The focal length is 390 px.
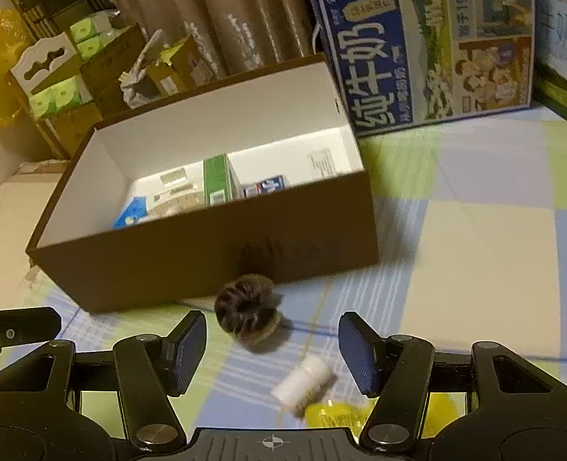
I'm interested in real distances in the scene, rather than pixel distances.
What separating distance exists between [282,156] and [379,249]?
8.27 inches

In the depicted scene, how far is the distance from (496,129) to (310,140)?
10.20 inches

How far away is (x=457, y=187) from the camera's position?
0.412m

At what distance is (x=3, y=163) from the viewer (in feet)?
4.819

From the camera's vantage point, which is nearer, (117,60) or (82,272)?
(82,272)

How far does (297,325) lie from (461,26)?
38.6 cm

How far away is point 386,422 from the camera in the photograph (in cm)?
6.2

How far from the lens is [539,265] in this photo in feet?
1.045

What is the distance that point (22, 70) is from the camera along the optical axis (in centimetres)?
118.9

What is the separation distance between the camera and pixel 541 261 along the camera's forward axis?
1.051 ft

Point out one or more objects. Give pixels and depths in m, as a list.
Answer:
- scrunchie [247, 309]: 0.352 m
- small white bottle [304, 380]: 0.291 m
- box [220, 251]: 0.347 m

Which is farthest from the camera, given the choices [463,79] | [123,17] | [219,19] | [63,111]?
[219,19]

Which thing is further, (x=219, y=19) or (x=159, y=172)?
(x=219, y=19)

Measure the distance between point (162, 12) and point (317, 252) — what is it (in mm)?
1730

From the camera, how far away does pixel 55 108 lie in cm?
110.2

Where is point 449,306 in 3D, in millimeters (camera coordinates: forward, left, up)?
(323, -146, -67)

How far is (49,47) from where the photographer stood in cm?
129.0

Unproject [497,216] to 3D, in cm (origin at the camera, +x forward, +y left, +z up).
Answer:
(37.1, -22.4, 1.4)
